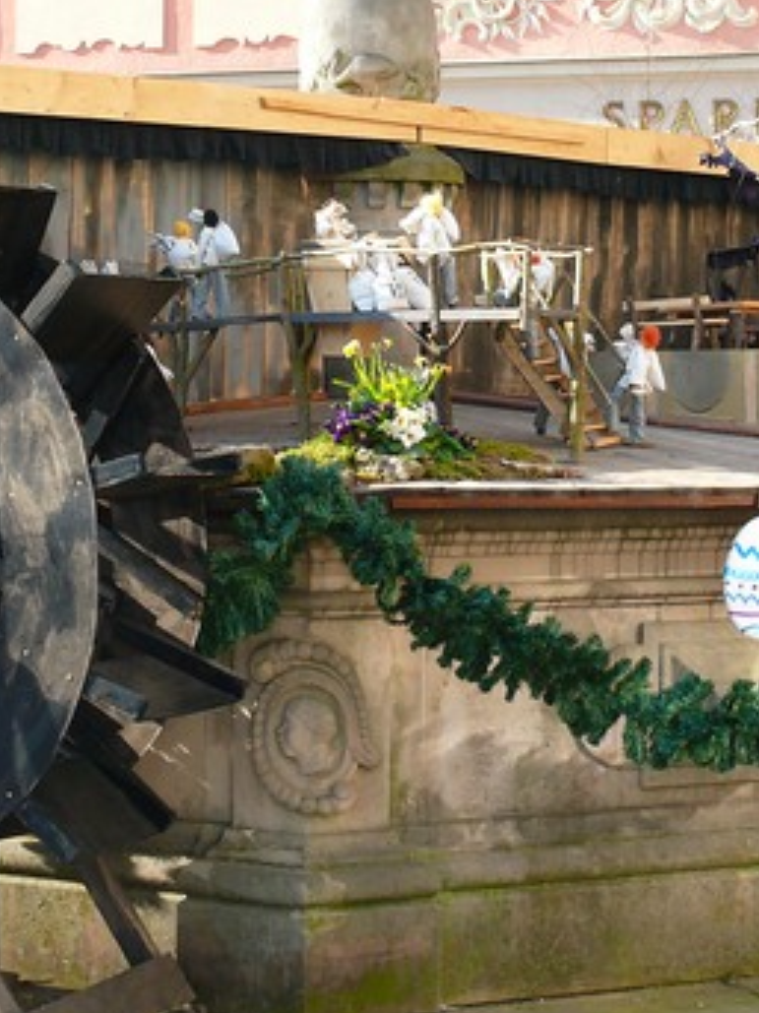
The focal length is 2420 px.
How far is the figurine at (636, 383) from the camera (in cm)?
765.0
